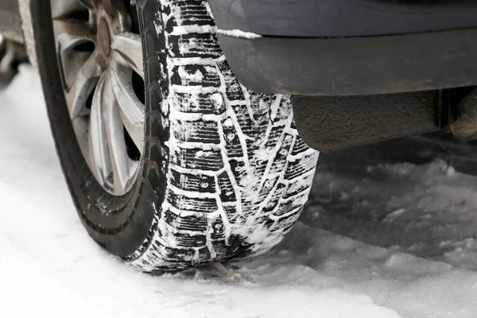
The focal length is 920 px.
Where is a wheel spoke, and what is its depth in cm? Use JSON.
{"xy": [117, 141], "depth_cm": 136.6}
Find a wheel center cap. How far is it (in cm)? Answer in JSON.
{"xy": [104, 37], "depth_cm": 135.7}
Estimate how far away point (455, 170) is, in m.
1.580
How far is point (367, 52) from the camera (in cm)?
96.3
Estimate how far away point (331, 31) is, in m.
0.963
